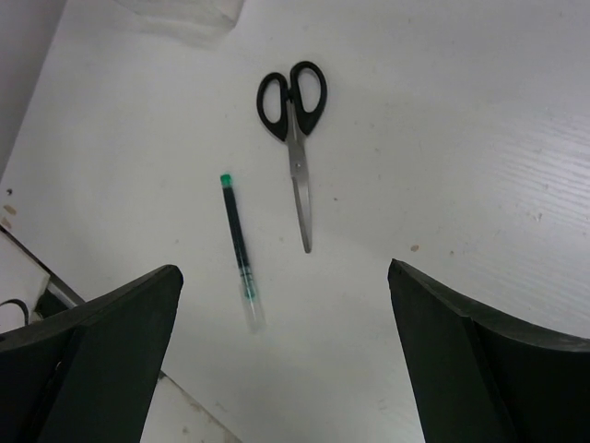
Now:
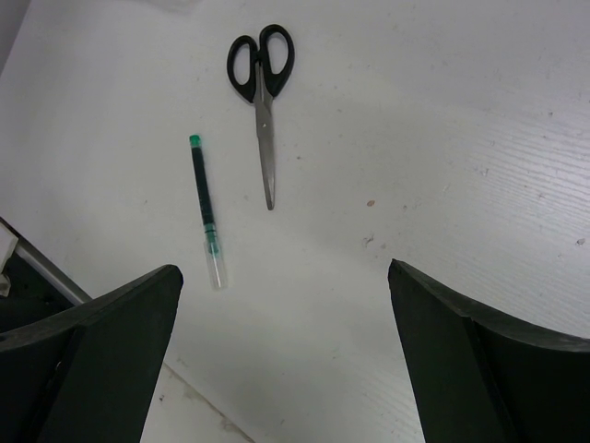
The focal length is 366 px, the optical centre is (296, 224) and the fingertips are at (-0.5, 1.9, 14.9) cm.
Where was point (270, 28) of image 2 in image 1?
[301, 64]
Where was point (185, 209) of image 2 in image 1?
[218, 250]
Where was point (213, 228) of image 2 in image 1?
[249, 272]
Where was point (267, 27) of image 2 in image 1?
[298, 64]
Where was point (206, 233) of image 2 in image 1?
[241, 276]
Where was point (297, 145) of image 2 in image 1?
[333, 185]
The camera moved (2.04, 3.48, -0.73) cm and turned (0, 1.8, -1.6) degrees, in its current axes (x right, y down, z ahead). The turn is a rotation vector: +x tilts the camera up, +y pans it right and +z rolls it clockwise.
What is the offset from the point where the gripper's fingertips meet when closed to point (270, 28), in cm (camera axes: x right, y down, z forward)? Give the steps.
Same point in image 1: (301, 64)
Lens distortion: small
Without the rotation = (301, 64) rotated by (0, -1.8, 1.6) degrees = (294, 64)
Disparity in y = 64 - 28 = 36 px
Pixels from centre = 64 - 224 = -160 px
Depth = (focal length × move down - pixels from centre × move ahead) / disparity = (366 × 3.48 - (-160) × (-0.73)) / 36 = (1273.68 - 116.8) / 36 = 1156.88 / 36 = 32.1 cm
Right of the camera ≈ -2.3 cm
Down from the camera ≈ -17.4 cm
From the fingertips = (right, down, depth) - fingertips = (-2.3, -17.4, 32.1) - (-0.5, 1.9, 14.9) = (-1.8, -19.3, 17.2) cm
Between the fingers? no
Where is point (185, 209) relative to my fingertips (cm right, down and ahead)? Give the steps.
Same point in image 1: (218, 250)
Lens distortion: small
Without the rotation = (218, 250) rotated by (0, -1.8, 1.6) degrees = (205, 248)
Disparity in y = 248 - 209 = 39 px
Pixels from centre = 248 - 224 = 24 px
Depth = (focal length × move down - pixels from centre × move ahead) / disparity = (366 × 3.48 - 24 × (-0.73)) / 39 = (1273.68 - (-17.52)) / 39 = 1291.2 / 39 = 33.1 cm
Right of the camera = (x - centre x) × depth / focal length = (185 - 296) × 33.1 / 366 = -10.0 cm
Down from the camera = (y - centre y) × depth / focal length = (209 - 224) × 33.1 / 366 = -1.4 cm
From the fingertips = (right, down, depth) - fingertips = (-10.0, -1.4, 33.1) - (-0.5, 1.9, 14.9) = (-9.5, -3.3, 18.2) cm
Between the fingers? no
